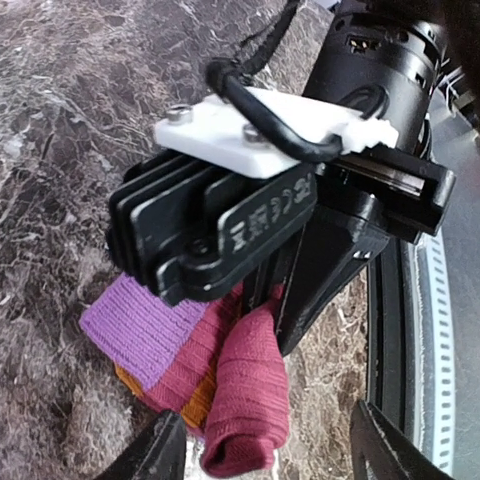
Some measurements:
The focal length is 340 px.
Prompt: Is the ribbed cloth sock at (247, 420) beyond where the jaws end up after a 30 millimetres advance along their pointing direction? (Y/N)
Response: N

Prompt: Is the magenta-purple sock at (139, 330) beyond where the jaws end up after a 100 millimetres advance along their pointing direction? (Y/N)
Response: N

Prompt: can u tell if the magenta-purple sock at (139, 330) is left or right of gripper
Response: left

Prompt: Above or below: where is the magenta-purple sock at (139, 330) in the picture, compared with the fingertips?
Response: above

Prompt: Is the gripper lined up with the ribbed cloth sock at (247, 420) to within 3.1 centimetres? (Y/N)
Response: Y

